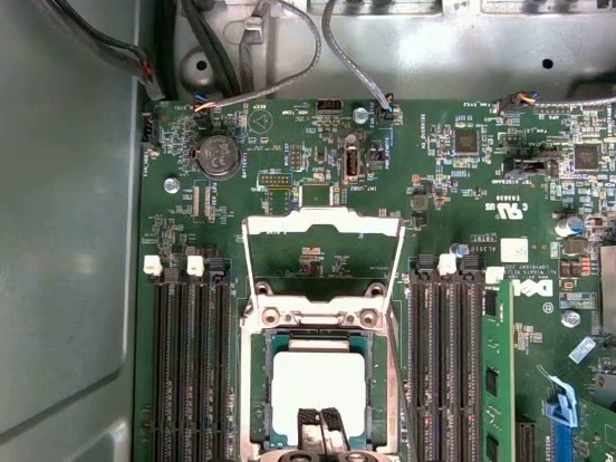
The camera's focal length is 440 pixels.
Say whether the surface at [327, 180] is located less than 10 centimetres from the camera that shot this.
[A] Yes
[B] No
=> B
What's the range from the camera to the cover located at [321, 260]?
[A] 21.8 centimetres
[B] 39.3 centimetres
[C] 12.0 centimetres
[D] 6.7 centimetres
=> A
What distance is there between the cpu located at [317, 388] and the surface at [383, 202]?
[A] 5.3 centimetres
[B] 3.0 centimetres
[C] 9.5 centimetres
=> C
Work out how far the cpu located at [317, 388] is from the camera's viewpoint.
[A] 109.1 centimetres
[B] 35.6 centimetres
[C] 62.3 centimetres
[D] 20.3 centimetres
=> D
